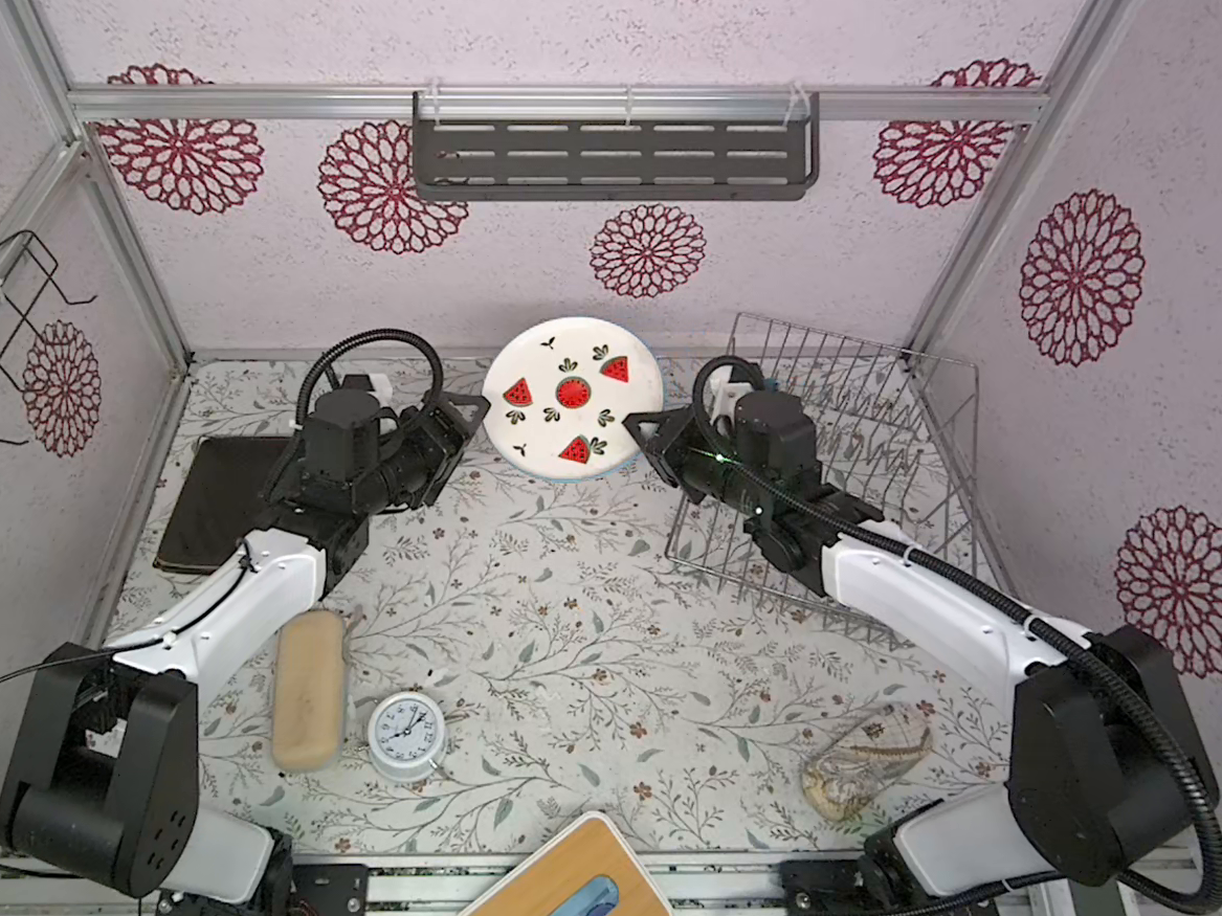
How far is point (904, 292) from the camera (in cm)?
119.8
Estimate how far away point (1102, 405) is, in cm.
90.7
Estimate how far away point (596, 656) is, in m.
0.924
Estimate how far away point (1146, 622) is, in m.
0.850
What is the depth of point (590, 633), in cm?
94.4
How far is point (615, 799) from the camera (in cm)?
82.5
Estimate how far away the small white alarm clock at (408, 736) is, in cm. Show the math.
Endpoints: (367, 736), (449, 736)
Real size ~ 8.7 cm
Apparent size = 449 - 367 = 82 px
Focal length ~ 780 px
Distance = focal length * real size / apparent size = 780 * 8.7 / 82 = 82.8 cm
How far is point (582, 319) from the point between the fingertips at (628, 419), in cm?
12.8
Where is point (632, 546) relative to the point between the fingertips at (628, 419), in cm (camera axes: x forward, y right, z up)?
16.9, 3.0, -16.6
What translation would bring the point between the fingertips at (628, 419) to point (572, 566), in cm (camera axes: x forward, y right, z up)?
15.1, -5.1, -18.8
